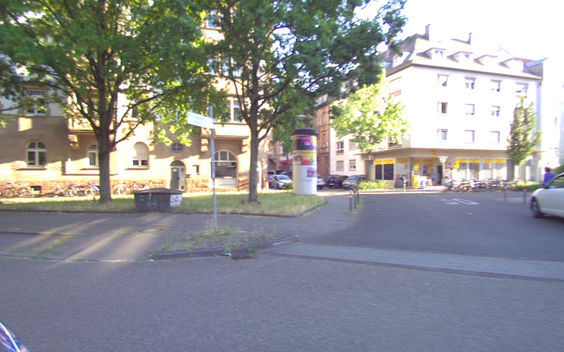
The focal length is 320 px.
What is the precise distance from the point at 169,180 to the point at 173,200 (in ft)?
48.2

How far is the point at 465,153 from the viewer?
117 feet

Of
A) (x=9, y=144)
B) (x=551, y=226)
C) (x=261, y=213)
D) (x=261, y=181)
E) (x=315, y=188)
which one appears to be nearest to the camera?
(x=551, y=226)

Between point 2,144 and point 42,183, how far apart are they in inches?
142

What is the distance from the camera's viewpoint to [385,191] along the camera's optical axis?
93.6 ft

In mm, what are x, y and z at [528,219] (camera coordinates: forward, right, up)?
(9780, 7214, -1244)

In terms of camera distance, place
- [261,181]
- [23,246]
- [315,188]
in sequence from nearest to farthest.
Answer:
[23,246] < [315,188] < [261,181]

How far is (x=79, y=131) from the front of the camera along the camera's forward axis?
22.2 metres

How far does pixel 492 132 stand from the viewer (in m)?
37.1

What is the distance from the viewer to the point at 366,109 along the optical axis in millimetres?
31489

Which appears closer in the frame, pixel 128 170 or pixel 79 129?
pixel 79 129

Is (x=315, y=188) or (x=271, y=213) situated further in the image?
(x=315, y=188)

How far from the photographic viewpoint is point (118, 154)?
2415 cm

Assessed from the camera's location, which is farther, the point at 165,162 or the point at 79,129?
the point at 165,162

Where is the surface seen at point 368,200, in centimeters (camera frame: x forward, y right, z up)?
(1954, 515, -145)

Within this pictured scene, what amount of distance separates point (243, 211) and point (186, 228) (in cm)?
275

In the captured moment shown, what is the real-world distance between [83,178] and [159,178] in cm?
532

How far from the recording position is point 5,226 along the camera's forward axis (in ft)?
31.7

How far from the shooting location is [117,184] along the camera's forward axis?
23.9 metres

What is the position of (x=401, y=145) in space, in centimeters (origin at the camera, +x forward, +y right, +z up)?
(3483, 1267, 315)

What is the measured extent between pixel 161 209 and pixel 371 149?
25006 mm

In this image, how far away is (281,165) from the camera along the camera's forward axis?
71.4 m

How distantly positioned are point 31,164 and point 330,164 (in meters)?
37.0
